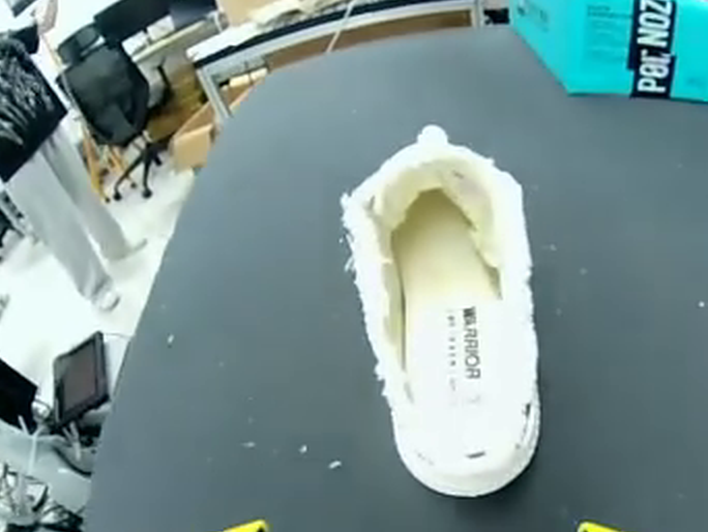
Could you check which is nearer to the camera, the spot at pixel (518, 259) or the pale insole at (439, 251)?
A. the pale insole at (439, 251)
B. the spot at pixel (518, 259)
B.

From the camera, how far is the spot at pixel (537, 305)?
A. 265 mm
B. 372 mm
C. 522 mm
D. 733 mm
A.

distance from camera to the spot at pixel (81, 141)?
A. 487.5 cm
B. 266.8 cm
B.

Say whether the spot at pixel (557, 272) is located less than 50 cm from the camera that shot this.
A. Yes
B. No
A.

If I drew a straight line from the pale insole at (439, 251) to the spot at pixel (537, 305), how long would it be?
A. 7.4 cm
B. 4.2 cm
A.

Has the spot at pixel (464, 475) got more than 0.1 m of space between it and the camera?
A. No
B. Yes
B.

